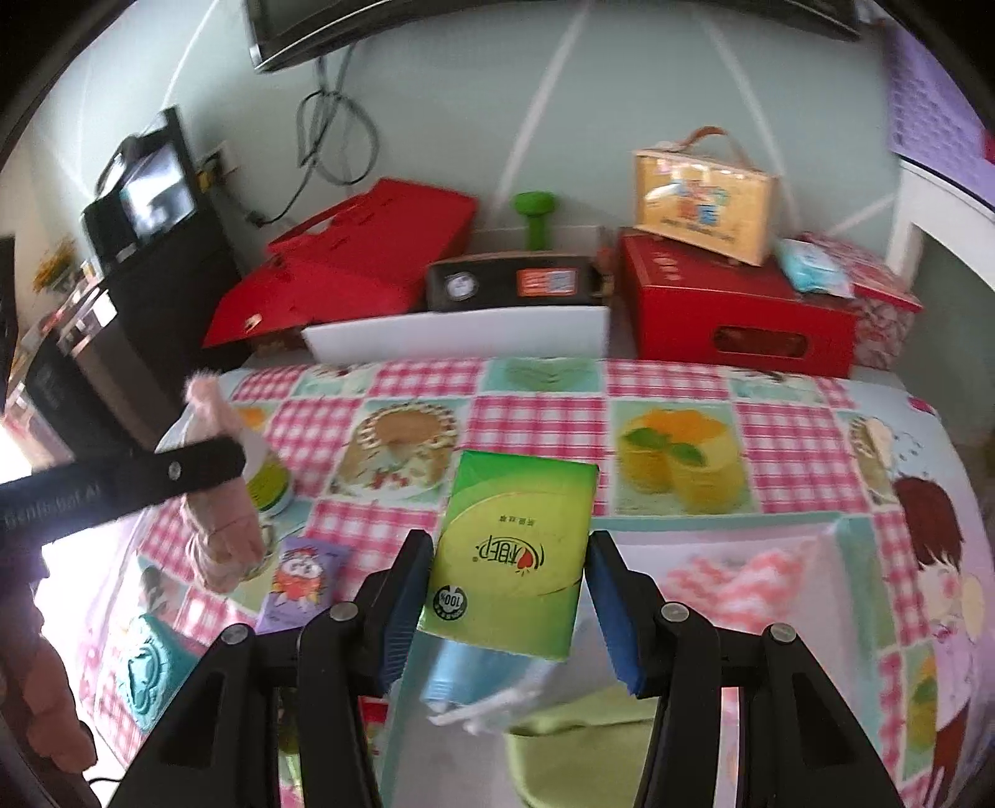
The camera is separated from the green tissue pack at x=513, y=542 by 110 millimeters.
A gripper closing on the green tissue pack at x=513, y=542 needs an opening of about 44 millimeters.
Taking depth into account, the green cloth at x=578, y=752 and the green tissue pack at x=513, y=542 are 137 millimeters apart.
